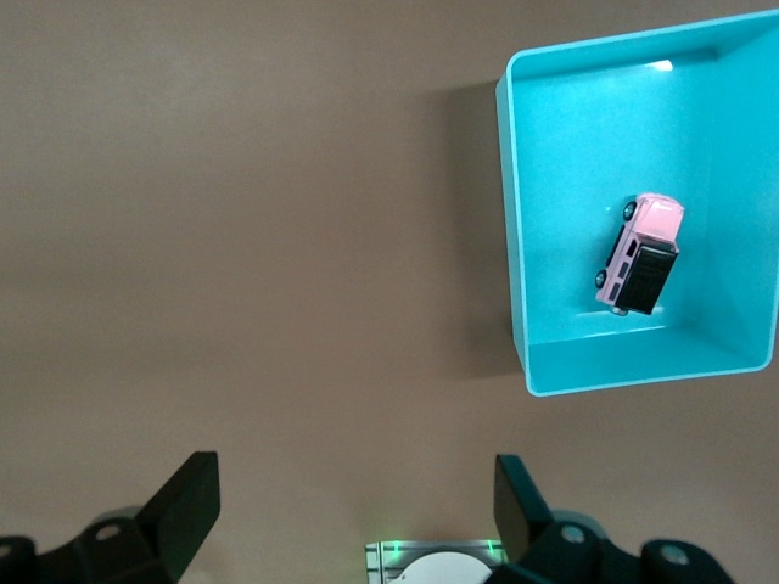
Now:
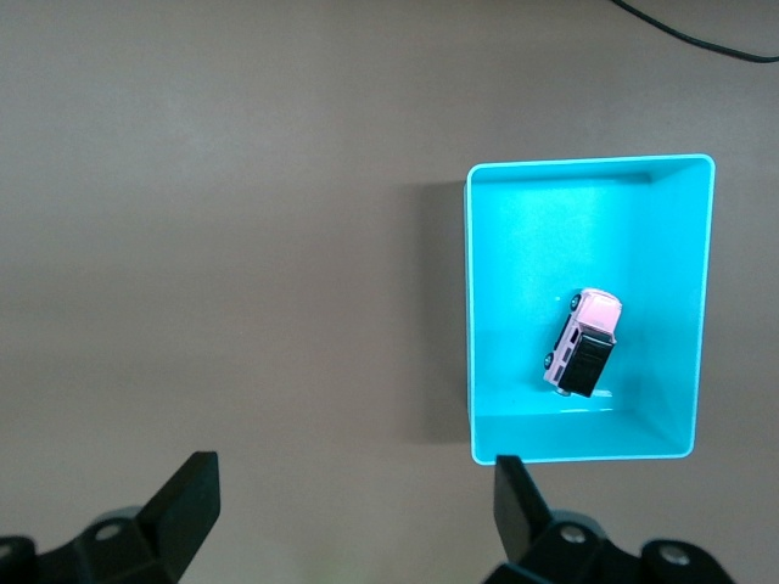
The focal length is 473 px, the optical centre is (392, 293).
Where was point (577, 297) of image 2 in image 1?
[632, 205]
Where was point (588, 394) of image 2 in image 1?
[648, 311]
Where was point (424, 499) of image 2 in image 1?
[473, 436]
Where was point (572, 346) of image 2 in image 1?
[630, 259]
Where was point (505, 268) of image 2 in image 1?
[548, 179]
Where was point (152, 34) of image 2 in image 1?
out of view
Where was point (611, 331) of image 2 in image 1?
[673, 239]
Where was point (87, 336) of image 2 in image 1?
[97, 299]
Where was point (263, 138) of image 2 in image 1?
[258, 52]
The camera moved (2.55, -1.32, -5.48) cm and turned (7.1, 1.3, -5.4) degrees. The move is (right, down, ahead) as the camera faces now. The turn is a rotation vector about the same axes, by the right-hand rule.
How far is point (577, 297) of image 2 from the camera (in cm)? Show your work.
Same point in image 1: (632, 205)
Lens distortion: small
With the camera's turn undone = (632, 205) rotated by (-7.1, -1.3, 5.4) degrees = (620, 287)
Parallax in x = 620 - 577 = 43 px
Pixels from centre = 620 - 392 = 228 px
Depth = (focal length * move right - pixels from centre * move ahead) / parallax = (473 * 2.55 - 228 * (-5.48)) / 43 = (1206.15 - (-1249.44)) / 43 = 2455.59 / 43 = 57.1 cm
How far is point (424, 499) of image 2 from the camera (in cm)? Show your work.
Same point in image 1: (473, 436)
Lens distortion: small
With the camera's turn undone = (473, 436) rotated by (-7.1, -1.3, 5.4) degrees = (448, 509)
Parallax in x = 448 - 424 = 24 px
Pixels from centre = 448 - 392 = 56 px
Depth = (focal length * move right - pixels from centre * move ahead) / parallax = (473 * 2.55 - 56 * (-5.48)) / 24 = (1206.15 - (-306.88)) / 24 = 1513.03 / 24 = 63.0 cm
